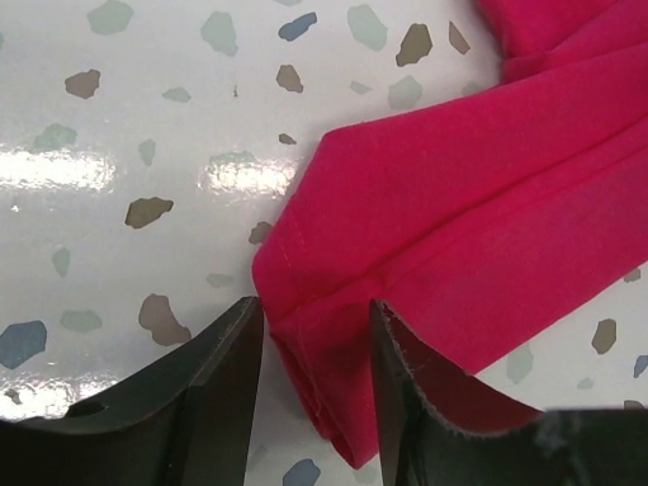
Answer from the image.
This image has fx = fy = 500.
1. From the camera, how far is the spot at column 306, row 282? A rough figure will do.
~157 mm
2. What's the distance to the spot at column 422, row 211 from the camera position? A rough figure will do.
~164 mm
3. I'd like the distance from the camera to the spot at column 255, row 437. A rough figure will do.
~168 mm
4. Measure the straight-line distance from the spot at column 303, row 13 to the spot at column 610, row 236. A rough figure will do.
~142 mm
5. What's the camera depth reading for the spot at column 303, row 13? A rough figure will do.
~175 mm
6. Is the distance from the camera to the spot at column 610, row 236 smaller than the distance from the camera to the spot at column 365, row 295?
No
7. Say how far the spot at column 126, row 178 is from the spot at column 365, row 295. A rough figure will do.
~85 mm
